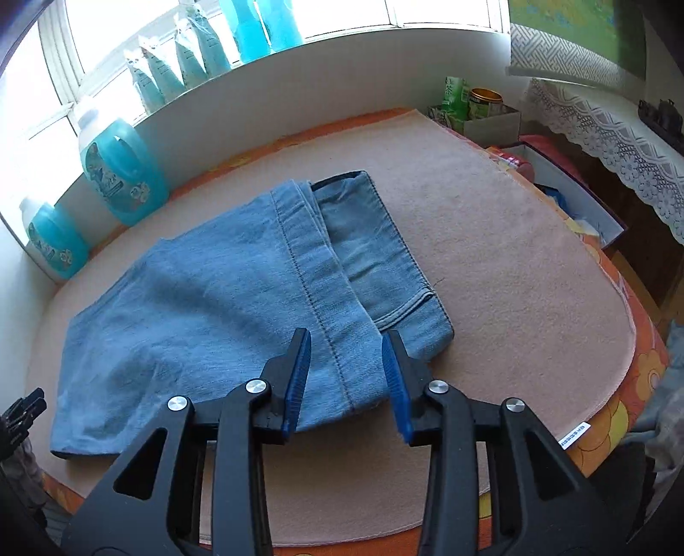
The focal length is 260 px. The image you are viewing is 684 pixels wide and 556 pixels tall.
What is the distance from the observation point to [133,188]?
1.245 feet

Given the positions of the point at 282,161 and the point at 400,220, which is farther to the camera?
the point at 282,161

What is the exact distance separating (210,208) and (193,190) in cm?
12.8

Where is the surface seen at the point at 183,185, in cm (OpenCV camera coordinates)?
(-34.5, -18.3, 47.4)

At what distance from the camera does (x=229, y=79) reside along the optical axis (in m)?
0.359

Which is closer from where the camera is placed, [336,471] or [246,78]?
[336,471]

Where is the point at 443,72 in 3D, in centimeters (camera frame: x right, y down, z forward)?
(22.9, -44.0, 42.8)

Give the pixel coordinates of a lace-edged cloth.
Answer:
(607,128)

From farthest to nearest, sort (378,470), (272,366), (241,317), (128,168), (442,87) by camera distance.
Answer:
(442,87)
(128,168)
(241,317)
(378,470)
(272,366)

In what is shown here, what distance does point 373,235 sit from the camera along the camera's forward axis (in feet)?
0.720

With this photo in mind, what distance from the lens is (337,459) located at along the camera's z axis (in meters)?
0.132

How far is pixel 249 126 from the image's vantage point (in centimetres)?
44.5

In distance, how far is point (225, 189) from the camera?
15.60 inches

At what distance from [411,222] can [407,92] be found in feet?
1.330

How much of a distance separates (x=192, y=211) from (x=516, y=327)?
1.514 feet

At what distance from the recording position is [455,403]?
6.6 cm

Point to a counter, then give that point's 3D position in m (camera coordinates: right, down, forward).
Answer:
(513, 274), at (0.143, 0.004, 0.184)

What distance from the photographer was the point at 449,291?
191mm

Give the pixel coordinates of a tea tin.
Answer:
(485, 103)
